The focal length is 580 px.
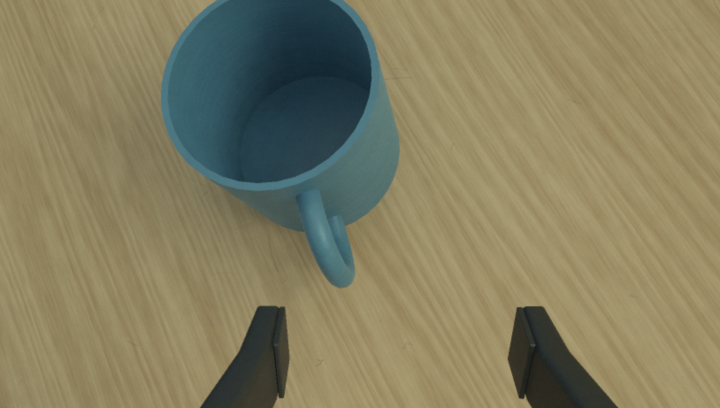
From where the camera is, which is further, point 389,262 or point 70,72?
point 70,72

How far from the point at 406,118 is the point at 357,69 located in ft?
0.128

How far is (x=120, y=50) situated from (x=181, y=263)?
13.8 cm

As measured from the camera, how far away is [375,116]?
0.225 meters

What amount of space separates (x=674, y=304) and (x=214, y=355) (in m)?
0.224

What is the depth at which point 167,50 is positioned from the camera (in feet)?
1.120

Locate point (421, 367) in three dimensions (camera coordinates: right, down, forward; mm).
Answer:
(30, 79, 278)

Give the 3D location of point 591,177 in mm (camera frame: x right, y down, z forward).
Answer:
(115, -13, 286)

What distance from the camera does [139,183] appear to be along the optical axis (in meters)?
0.324

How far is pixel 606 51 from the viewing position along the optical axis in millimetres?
300

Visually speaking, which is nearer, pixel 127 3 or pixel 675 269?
pixel 675 269

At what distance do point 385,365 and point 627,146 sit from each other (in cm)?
16.2

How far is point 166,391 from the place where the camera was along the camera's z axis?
0.967 feet

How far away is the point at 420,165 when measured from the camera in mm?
301

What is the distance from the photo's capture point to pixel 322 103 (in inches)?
12.35

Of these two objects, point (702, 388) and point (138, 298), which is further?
point (138, 298)

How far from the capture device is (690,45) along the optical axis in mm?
293
